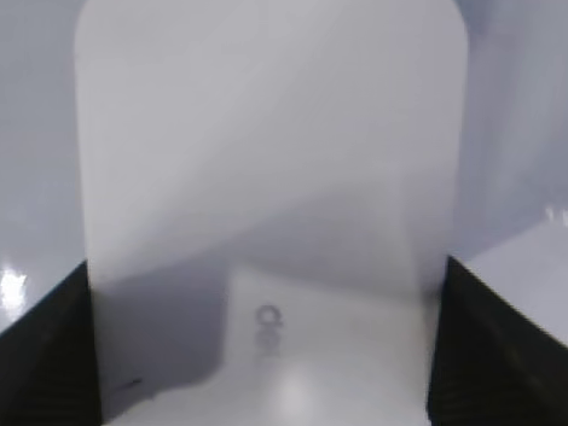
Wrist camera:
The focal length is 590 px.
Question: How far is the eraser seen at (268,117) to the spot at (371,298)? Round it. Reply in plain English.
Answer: Going straight from the eraser seen at (268,117) to the spot at (371,298) covers 0.04 meters.

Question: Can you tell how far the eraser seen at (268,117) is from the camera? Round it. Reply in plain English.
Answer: The eraser seen at (268,117) sits 0.09 meters from the camera.

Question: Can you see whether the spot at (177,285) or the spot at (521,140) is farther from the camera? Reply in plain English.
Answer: Between the spot at (177,285) and the spot at (521,140), the one lying at greater depth is the spot at (521,140).

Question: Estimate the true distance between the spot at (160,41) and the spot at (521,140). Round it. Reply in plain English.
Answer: Straight-line distance, the spot at (160,41) to the spot at (521,140): 0.08 meters.

